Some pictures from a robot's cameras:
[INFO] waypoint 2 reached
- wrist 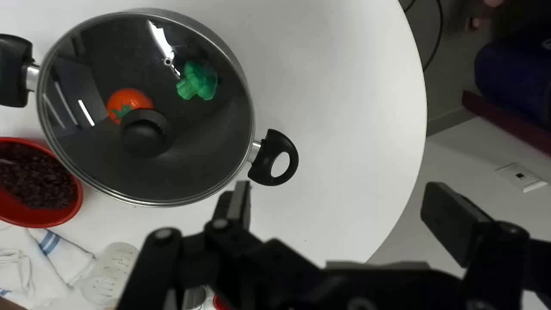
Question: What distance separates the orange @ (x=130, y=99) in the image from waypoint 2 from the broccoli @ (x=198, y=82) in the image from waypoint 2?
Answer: about 9.7 cm

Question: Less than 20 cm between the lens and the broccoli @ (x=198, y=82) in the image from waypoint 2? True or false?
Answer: false

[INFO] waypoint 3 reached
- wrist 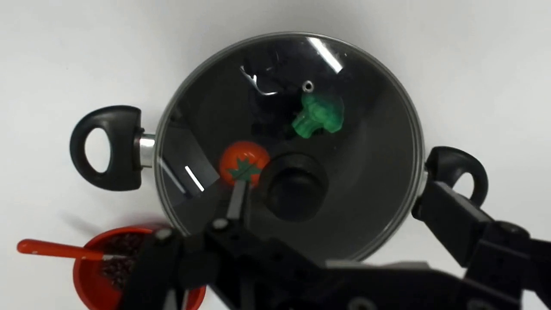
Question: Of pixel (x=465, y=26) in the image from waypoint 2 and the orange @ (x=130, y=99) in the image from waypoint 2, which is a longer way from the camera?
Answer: pixel (x=465, y=26) in the image from waypoint 2

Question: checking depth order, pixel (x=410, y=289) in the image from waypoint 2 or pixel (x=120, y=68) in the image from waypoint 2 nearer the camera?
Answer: pixel (x=410, y=289) in the image from waypoint 2

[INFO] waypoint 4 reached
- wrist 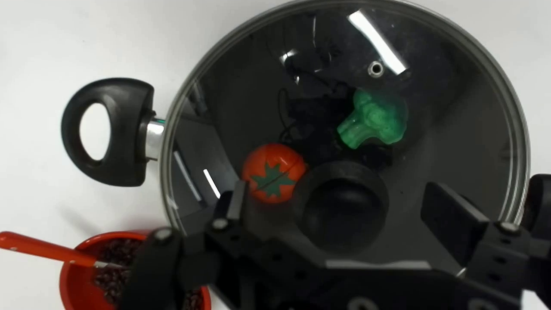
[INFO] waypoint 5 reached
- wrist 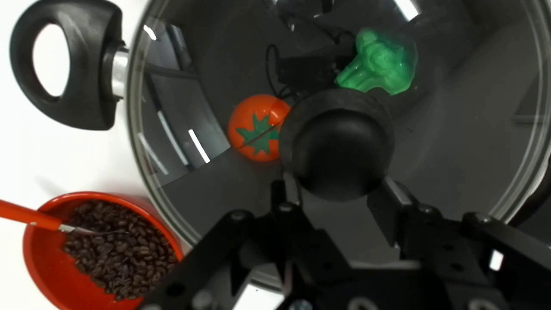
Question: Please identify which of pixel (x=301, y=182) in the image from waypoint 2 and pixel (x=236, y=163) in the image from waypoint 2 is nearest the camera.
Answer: pixel (x=236, y=163) in the image from waypoint 2

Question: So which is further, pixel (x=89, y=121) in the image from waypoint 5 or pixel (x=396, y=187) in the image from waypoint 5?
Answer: pixel (x=89, y=121) in the image from waypoint 5

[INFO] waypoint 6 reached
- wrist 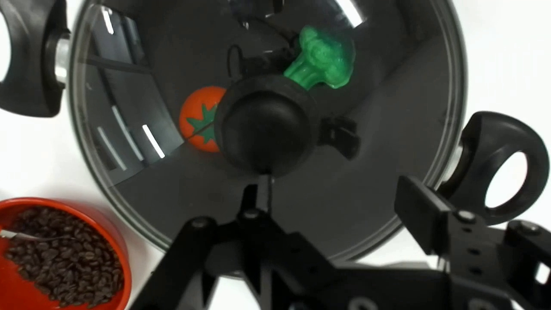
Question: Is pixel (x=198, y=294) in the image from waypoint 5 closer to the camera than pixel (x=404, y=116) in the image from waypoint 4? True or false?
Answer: true

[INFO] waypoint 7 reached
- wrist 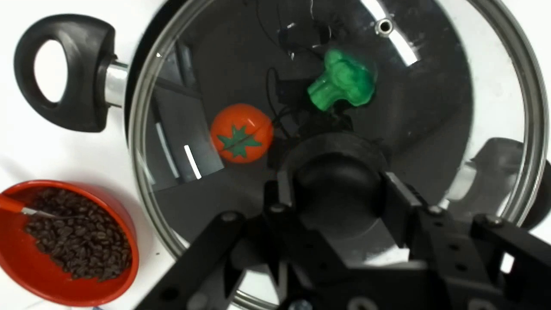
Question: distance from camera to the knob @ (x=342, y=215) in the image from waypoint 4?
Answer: about 17.2 cm

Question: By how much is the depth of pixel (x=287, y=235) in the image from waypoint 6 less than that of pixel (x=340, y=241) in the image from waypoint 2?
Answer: 55.7 cm

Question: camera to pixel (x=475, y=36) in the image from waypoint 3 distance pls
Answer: about 36.2 cm

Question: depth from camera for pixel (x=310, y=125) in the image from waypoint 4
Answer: about 31.0 cm

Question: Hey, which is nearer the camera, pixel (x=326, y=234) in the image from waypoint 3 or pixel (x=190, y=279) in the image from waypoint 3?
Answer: pixel (x=190, y=279) in the image from waypoint 3

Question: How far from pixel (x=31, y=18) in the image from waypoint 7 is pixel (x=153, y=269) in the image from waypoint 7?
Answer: about 31.1 cm

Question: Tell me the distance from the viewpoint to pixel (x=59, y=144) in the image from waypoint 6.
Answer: about 32.1 cm

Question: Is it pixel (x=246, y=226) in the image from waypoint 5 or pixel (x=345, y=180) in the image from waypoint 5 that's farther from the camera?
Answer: pixel (x=345, y=180) in the image from waypoint 5

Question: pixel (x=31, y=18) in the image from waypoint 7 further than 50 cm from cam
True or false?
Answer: false

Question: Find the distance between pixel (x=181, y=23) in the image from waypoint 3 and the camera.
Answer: about 34.2 cm

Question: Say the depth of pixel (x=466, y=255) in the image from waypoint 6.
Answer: about 9.3 cm

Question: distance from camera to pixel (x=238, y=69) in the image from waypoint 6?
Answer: about 28.7 cm

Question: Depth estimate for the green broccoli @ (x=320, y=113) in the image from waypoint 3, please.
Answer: about 33.8 cm

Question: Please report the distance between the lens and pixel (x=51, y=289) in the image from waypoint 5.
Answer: about 33.2 cm

